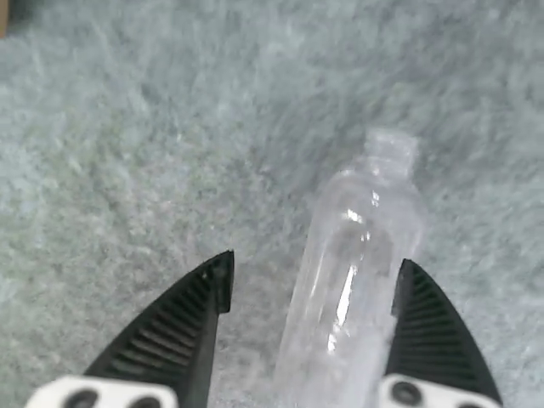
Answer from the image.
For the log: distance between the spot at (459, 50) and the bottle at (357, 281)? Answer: 105 mm
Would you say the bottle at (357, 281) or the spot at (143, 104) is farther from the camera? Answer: the bottle at (357, 281)
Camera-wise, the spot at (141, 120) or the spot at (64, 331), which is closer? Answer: the spot at (141, 120)
